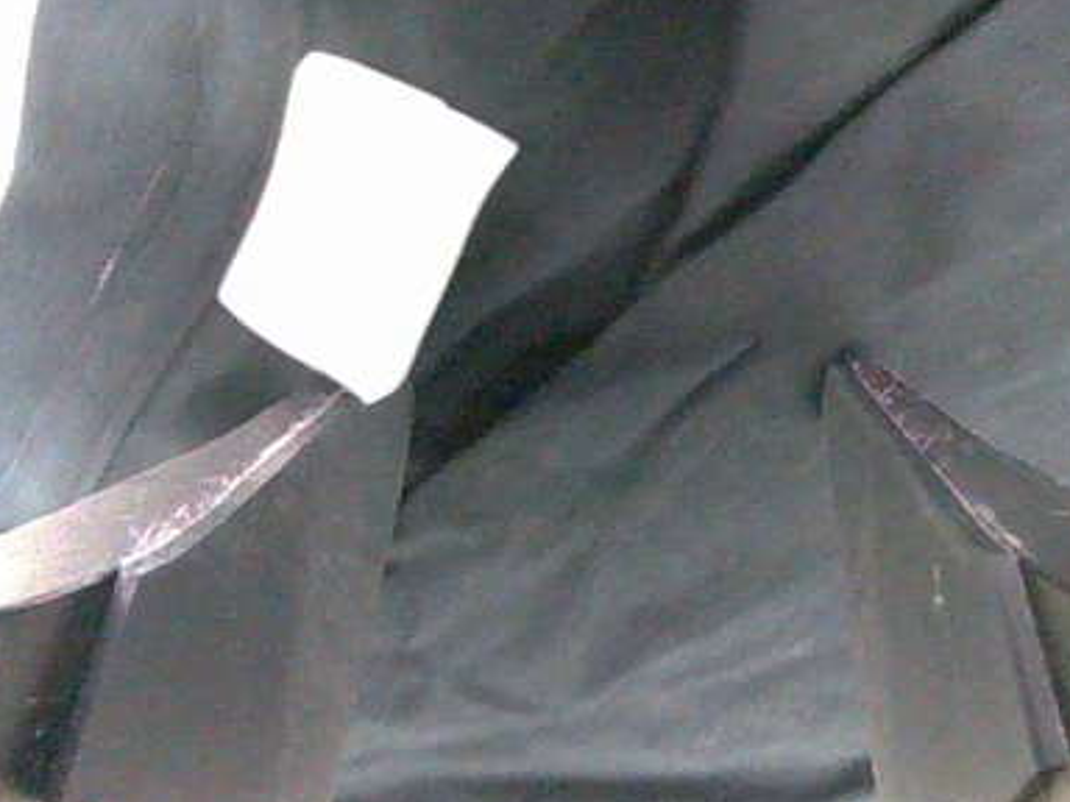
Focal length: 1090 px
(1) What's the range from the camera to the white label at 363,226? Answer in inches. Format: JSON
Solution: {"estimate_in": 5.1}
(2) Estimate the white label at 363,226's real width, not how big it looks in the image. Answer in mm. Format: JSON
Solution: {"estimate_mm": 24}
